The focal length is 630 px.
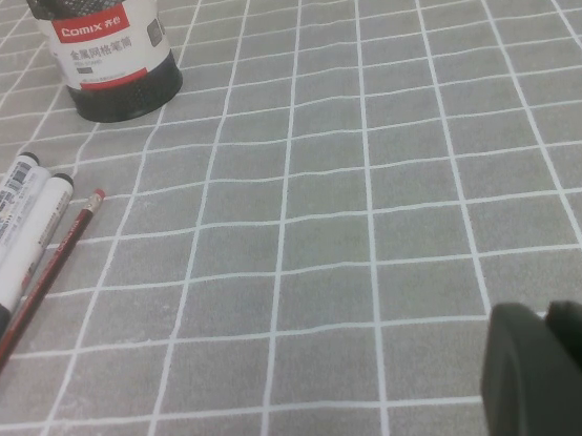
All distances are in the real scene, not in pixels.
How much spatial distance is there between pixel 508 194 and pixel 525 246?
0.039 m

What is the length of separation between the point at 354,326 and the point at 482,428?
2.82 inches

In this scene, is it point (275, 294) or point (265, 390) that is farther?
point (275, 294)

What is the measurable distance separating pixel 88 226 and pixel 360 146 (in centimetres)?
17.2

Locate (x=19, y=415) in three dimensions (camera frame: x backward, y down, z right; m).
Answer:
(-0.284, 0.088, -0.121)

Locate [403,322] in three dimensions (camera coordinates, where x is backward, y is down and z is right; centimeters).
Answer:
(-28.4, 4.7, 5.1)

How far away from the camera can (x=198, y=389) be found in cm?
27.7

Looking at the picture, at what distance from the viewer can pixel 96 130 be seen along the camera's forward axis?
1.536 feet

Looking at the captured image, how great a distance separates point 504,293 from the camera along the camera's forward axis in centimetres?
28.5

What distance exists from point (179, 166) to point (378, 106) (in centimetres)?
13.7

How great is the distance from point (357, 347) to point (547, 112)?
201 millimetres

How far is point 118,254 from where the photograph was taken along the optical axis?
35.6 centimetres

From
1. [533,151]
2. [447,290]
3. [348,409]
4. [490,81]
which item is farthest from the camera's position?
[490,81]

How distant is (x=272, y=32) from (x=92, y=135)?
0.177 m

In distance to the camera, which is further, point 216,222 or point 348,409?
point 216,222

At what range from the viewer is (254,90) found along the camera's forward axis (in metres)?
0.471

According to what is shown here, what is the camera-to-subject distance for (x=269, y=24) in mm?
553

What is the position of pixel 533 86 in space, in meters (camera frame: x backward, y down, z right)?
(-0.407, -0.083, 0.153)

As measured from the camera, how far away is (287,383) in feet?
0.886

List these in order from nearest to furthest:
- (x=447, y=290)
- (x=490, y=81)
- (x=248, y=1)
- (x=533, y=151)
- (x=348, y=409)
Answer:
(x=348, y=409), (x=447, y=290), (x=533, y=151), (x=490, y=81), (x=248, y=1)

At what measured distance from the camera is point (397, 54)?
47.2cm

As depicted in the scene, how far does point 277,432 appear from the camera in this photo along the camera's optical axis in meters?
0.254

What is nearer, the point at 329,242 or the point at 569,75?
the point at 329,242
